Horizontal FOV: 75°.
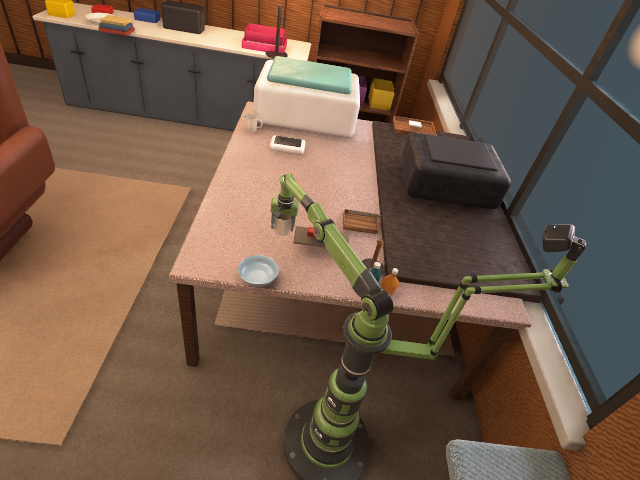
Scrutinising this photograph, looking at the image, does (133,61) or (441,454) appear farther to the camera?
(133,61)

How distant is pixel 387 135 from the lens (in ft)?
9.627

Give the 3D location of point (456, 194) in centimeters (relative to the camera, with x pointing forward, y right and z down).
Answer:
(232.9, 76.6, -25.5)

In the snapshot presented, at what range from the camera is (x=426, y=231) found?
2173 millimetres

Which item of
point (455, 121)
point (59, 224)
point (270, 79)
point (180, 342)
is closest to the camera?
point (180, 342)

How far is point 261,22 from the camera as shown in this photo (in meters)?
4.270

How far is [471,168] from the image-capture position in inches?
90.27

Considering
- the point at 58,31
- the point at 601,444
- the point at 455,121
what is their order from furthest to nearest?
the point at 58,31, the point at 455,121, the point at 601,444

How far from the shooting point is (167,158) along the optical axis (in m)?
3.690

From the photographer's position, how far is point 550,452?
5.230ft

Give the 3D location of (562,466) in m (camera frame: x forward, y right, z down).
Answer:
(1.553, 0.907, 0.847)

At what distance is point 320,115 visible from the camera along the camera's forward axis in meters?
2.760

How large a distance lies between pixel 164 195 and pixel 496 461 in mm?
2813

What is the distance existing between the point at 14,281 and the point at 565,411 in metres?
2.916

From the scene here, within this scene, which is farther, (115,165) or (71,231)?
(115,165)

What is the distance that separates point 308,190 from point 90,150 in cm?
236.1

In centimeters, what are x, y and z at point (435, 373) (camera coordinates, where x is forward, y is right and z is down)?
(243.9, 67.9, 78.4)

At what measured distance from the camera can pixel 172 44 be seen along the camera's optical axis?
12.058 feet

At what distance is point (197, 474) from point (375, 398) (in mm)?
962

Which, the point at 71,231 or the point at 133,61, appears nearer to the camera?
the point at 71,231

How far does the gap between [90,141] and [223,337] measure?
96.56 inches

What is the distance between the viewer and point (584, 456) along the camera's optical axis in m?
1.470

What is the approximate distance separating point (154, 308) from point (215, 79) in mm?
2341
